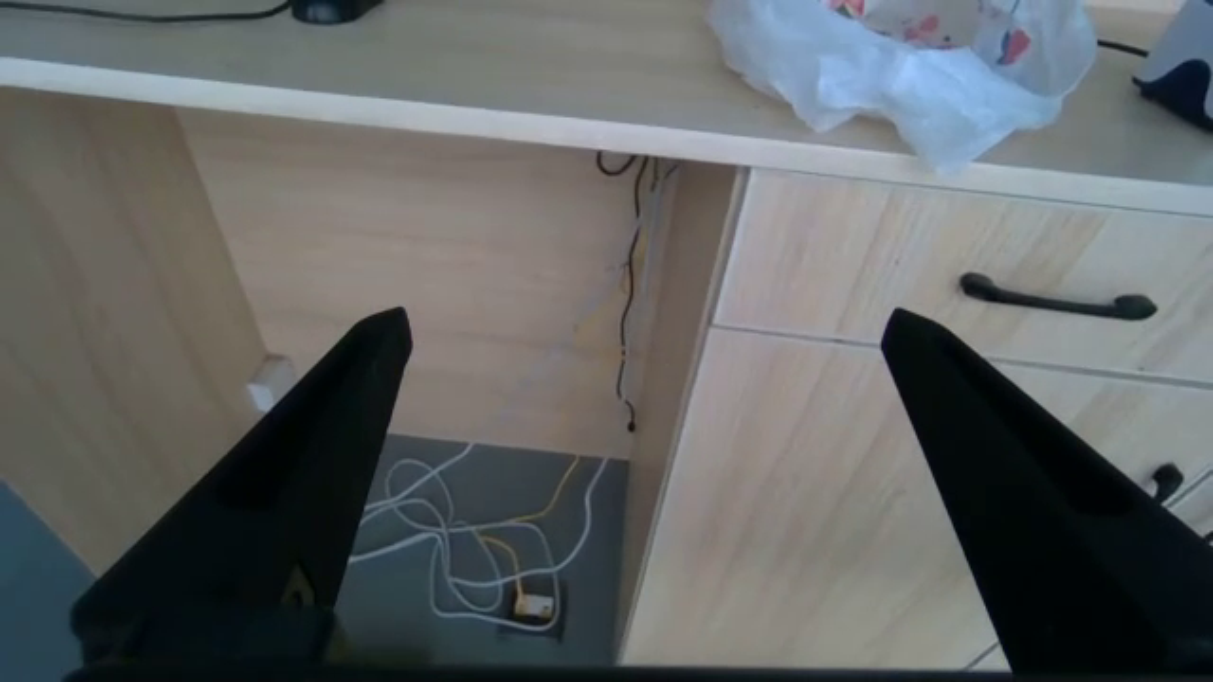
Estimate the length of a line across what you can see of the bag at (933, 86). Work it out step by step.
Physical size ≈ 20.9 cm
Opposite edges: (753, 86), (1075, 86)
Apparent size = 1075 - 753 = 322 px
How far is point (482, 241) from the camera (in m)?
1.02
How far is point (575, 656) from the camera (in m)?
1.09
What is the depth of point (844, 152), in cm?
39.2
